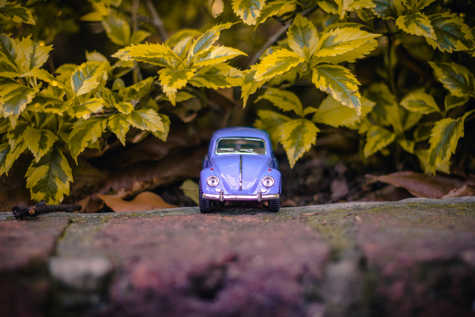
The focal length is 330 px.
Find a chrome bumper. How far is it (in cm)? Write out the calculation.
Position in the image: (241, 197)
Endpoints: (202, 196), (279, 196)
Size in pixels = 279 - 202 = 77 px
Actual size ≈ 4.7 cm
Depth = focal length × actual size / size in pixels = 330 × 4.7 / 77 = 20.1 cm
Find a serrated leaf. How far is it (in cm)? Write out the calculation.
Position in the image: (346, 43)
Endpoints: (317, 45), (377, 41)
Size in pixels = √((377 - 317)² + (45 - 41)²) = 60 px
Actual size ≈ 3.6 cm
Depth = focal length × actual size / size in pixels = 330 × 3.6 / 60 = 19.8 cm
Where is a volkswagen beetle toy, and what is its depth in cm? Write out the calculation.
Position in the image: (240, 168)
Endpoints: (200, 179), (276, 160)
Size in pixels = √((276 - 200)² + (179 - 160)²) = 78 px
Actual size ≈ 4.9 cm
Depth = focal length × actual size / size in pixels = 330 × 4.9 / 78 = 20.7 cm
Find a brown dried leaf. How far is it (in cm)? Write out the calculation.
Position in the image: (421, 183)
Endpoints: (366, 176), (462, 184)
Size in pixels = √((462 - 366)² + (184 - 176)²) = 96 px
Actual size ≈ 7.4 cm
Depth = focal length × actual size / size in pixels = 330 × 7.4 / 96 = 25.4 cm
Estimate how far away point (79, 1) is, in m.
0.305
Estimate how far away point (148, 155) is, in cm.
26.4
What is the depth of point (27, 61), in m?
0.204
